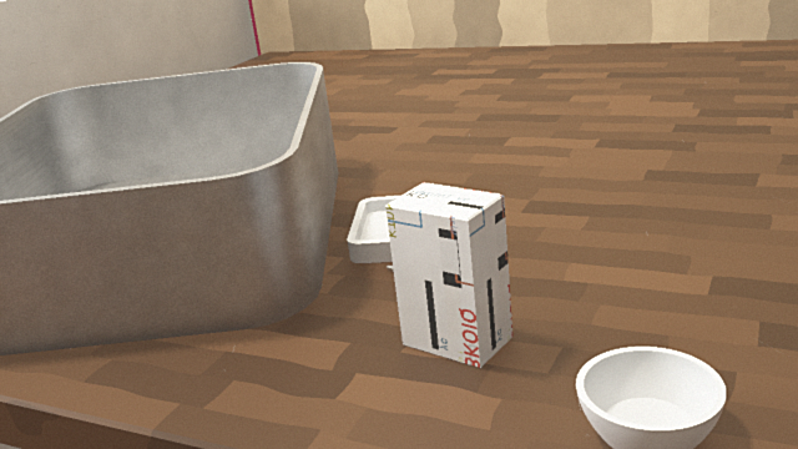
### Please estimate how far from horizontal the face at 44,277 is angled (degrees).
about 90 degrees

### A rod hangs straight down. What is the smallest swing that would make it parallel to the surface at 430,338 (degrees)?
about 0 degrees

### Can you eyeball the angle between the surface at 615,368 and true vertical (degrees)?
about 17 degrees

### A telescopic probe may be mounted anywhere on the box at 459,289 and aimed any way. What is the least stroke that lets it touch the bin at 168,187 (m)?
about 0.07 meters

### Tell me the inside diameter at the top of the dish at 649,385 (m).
about 0.05 meters

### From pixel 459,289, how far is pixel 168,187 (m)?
about 0.14 meters

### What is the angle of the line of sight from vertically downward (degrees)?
about 67 degrees

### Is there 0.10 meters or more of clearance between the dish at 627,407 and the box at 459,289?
no

